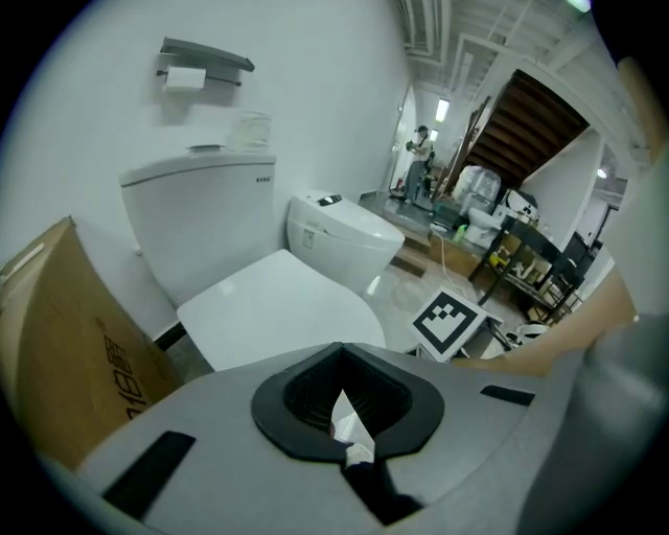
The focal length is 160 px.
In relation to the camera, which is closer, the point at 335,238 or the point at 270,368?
the point at 270,368

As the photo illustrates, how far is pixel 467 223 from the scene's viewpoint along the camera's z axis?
1.973m

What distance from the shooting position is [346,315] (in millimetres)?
383

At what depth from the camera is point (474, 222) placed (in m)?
1.772

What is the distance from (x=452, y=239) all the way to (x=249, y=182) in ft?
6.540

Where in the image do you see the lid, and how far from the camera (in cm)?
(276, 309), 33.5 cm

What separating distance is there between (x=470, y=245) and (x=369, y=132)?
71.76 inches

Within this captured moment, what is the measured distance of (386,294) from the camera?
1109 mm

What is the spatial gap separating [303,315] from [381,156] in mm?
2407

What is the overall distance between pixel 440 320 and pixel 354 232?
2.008 ft

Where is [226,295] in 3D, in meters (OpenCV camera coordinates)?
(-0.257, 0.065, 0.314)

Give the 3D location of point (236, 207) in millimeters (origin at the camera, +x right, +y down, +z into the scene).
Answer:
(-241, -140, 323)

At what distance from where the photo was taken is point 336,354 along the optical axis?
9.5 centimetres

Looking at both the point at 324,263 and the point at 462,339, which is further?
the point at 324,263

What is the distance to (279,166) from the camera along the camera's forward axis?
0.675 metres

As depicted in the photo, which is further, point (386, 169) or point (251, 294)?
point (386, 169)

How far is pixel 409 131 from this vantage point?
2601mm

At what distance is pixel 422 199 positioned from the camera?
325.7cm
